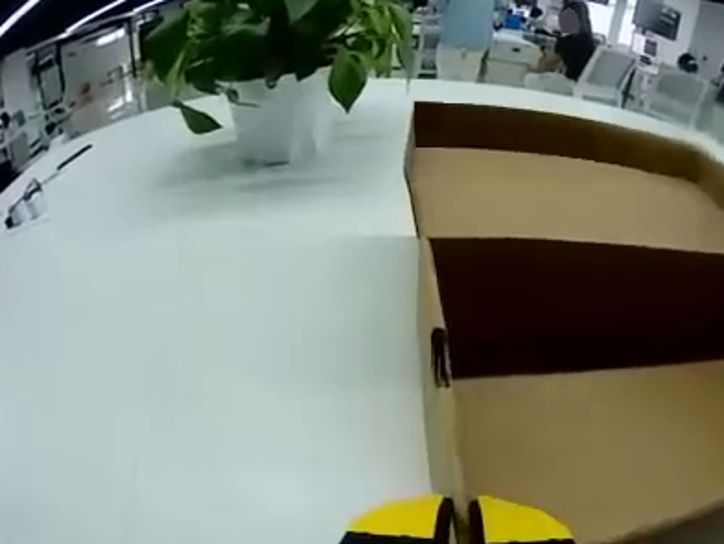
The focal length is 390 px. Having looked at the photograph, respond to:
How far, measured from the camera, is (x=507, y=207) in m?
0.225

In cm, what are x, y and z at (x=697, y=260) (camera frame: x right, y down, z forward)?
(21.0, -1.4, 18.0)

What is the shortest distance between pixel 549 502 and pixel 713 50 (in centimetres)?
641.9

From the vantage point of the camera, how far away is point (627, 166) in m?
0.294

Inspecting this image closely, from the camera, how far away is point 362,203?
1.374ft

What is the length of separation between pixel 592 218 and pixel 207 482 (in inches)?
11.46

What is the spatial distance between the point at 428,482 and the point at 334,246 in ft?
0.752

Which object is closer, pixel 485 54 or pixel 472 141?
pixel 472 141

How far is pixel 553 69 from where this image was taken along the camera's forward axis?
2.205 m

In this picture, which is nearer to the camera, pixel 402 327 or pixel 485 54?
pixel 402 327

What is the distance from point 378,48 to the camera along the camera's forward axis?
0.466 m

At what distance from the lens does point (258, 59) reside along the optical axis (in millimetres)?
380

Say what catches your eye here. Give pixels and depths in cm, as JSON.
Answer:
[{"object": "white bench", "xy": [131, 373], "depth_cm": 26.3}, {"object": "plant", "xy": [282, 23], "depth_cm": 35.6}]

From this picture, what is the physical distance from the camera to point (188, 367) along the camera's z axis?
264 millimetres

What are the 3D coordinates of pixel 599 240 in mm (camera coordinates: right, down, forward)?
(128, -20, 184)

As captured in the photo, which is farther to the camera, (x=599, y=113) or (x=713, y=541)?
(x=599, y=113)

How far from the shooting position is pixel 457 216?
0.720 ft

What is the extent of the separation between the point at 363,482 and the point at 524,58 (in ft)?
10.046
